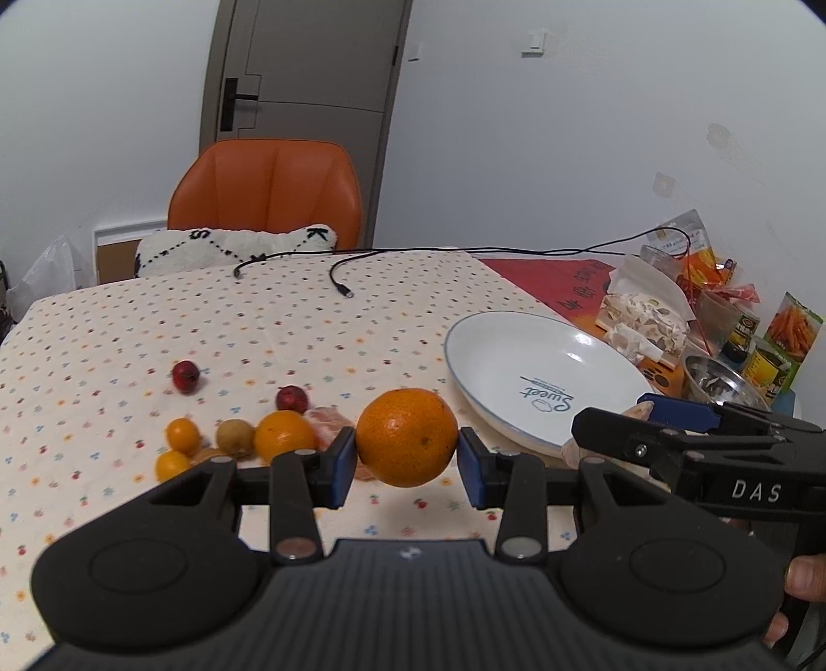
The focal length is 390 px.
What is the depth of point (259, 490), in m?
0.09
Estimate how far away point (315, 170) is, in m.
0.84
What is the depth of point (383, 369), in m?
0.34
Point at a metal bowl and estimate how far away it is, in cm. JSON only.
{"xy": [710, 381], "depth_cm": 37.6}
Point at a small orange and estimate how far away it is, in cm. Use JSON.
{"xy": [181, 432], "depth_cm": 21.1}
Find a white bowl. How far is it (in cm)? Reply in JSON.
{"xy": [526, 371], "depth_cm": 36.7}
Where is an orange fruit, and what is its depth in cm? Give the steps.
Pixel: (408, 429)
Edge pixels: (355, 437), (457, 437)
Span in pixels = 457 - 355 = 102 px
Physical span ≈ 3.9 cm
Depth = focal length * physical span / span in pixels = 390 * 3.9 / 102 = 14.9 cm
